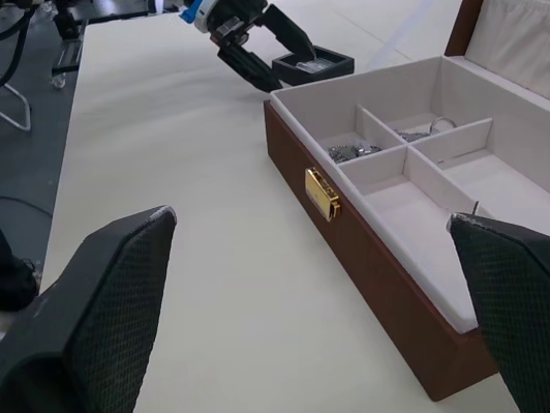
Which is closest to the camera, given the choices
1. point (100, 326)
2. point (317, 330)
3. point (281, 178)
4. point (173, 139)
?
point (100, 326)

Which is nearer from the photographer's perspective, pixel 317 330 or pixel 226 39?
pixel 317 330

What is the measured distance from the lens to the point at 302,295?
237mm

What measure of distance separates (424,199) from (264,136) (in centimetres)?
15.6

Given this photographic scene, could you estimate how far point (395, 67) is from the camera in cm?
33.2

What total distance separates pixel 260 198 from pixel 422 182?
0.119 m

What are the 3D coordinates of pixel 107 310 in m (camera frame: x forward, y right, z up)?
(0.064, -0.026, -0.016)

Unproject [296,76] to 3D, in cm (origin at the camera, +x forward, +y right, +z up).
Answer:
(42.9, 2.3, 13.9)

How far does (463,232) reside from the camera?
97 millimetres

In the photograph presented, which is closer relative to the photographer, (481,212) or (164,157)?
(481,212)

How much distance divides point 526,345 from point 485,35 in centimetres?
33.4

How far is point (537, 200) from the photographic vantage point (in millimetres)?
275

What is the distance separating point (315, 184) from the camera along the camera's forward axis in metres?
0.242

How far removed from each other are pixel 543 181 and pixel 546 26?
0.373 feet

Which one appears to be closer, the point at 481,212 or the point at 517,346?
the point at 517,346

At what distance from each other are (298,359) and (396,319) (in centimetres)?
5.3

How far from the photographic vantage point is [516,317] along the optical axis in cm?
7.6

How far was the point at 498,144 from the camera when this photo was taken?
0.310 m

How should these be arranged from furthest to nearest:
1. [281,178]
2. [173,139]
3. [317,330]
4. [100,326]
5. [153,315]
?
[173,139]
[281,178]
[317,330]
[153,315]
[100,326]

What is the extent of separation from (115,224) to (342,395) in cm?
15.4

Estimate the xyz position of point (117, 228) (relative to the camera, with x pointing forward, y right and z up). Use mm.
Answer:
(79, -30, -4)

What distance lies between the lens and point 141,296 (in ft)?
0.256

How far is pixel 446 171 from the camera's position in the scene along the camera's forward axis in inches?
11.97
